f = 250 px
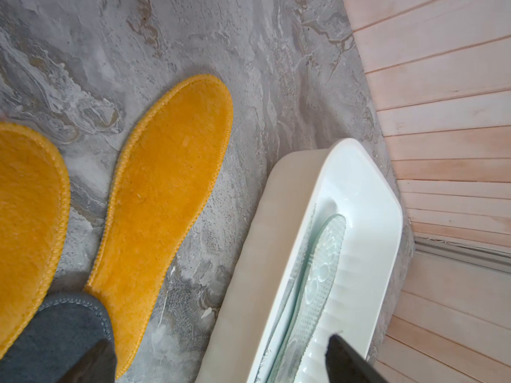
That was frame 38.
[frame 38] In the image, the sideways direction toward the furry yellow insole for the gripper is left.
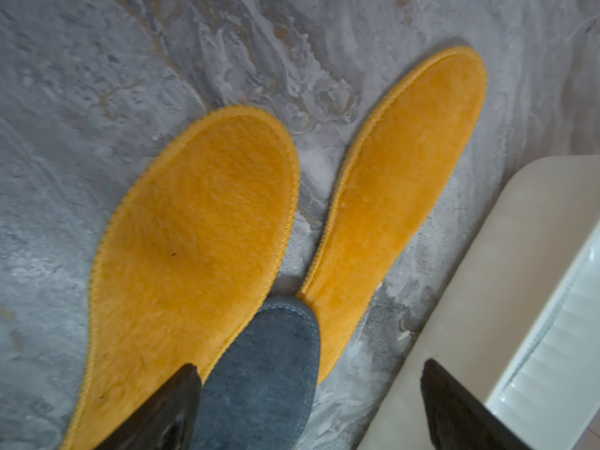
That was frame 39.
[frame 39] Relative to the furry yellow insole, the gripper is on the left.
